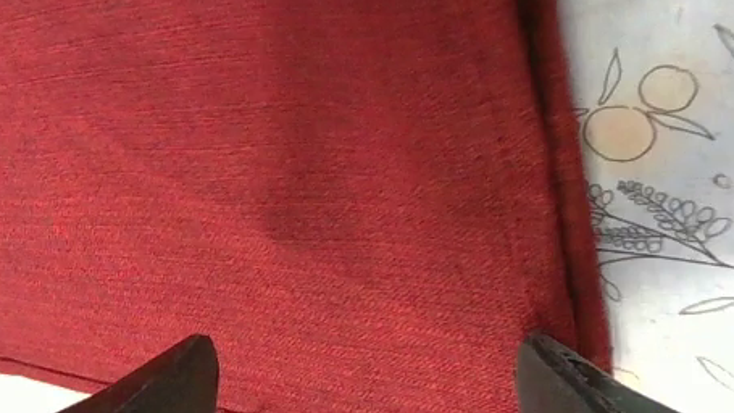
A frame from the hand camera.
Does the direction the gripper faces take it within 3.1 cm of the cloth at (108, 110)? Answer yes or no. No.
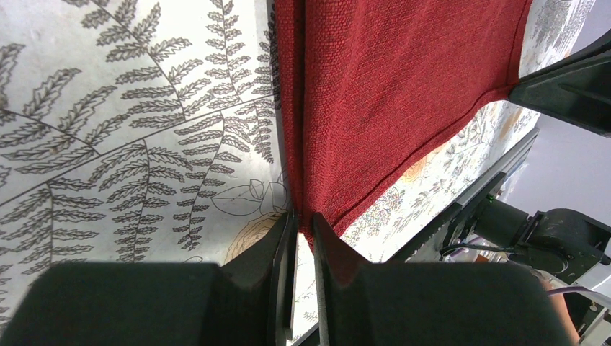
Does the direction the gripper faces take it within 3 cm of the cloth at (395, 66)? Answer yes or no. No.
